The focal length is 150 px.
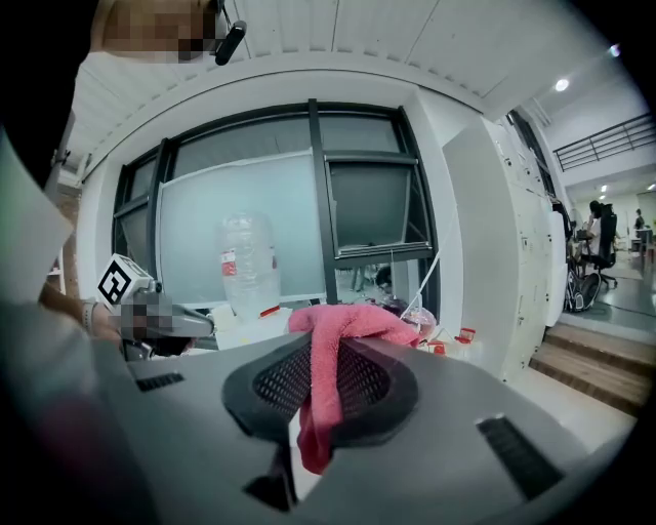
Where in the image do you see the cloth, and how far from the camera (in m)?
(326, 380), 0.085 m

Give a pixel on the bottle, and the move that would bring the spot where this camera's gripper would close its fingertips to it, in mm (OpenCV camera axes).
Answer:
(249, 269), offset (-307, -11, 480)

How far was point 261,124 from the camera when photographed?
1.192m

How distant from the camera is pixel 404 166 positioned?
1221 mm

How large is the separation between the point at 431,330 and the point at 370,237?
3.077 ft

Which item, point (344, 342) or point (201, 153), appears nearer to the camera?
point (344, 342)

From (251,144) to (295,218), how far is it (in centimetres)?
90.8

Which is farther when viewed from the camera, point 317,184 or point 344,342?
point 317,184

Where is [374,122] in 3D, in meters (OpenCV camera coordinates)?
(0.490, -1.420, 1.276)

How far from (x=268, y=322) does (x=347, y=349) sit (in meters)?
0.605

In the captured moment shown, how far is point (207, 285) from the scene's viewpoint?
44.81 inches

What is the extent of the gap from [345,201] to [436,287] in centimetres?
109.0

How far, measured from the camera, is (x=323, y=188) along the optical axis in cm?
110.1

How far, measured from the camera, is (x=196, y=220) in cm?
111.4

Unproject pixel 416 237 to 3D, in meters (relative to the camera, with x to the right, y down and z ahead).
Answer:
(0.841, -0.201, 1.344)

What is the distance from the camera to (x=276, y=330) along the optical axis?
0.564 meters

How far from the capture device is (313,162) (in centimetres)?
117.9

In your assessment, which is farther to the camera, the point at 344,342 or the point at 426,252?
the point at 426,252

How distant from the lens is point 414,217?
4.378ft
